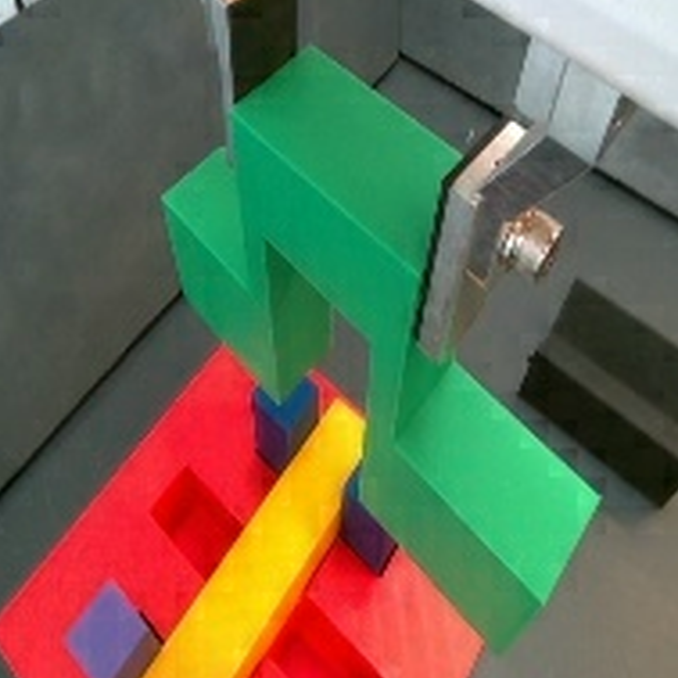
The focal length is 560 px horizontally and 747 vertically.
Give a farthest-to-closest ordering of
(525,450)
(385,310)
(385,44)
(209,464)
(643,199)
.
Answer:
(385,44)
(643,199)
(209,464)
(525,450)
(385,310)

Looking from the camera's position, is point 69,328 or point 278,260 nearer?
point 278,260

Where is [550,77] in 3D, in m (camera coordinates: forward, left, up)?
(0.099, -0.037, 0.034)

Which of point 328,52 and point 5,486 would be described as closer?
point 5,486

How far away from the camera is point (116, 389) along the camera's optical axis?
458 mm

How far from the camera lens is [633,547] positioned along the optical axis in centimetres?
41.5

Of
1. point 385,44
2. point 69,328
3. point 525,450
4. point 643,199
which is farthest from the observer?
point 385,44

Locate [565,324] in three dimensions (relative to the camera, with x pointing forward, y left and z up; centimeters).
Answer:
(48.6, -19.1, 0.9)

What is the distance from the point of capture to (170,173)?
48.9cm

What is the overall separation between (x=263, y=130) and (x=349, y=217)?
0.033m

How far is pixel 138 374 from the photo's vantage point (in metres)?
0.464

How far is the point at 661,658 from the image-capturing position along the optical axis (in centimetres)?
38.1

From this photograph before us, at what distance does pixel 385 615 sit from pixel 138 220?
31.4cm

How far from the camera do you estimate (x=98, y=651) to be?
0.871 feet

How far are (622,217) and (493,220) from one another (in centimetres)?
52.3

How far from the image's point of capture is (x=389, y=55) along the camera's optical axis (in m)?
0.655

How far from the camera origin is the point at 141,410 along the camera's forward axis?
1.474ft

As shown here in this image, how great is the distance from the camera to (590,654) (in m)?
0.380

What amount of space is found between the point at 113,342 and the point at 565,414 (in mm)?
367

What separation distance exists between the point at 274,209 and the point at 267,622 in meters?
0.201

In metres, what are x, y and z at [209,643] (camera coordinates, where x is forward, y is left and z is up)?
(0.295, 0.069, -0.122)

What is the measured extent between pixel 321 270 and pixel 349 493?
16.8 centimetres
